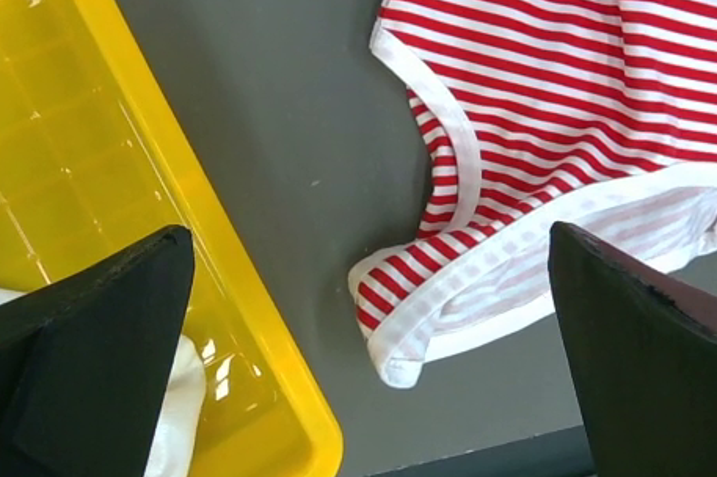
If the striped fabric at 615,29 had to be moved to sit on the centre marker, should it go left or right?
left
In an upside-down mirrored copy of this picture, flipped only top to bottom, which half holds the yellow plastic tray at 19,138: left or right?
left
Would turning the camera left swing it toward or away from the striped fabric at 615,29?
away from
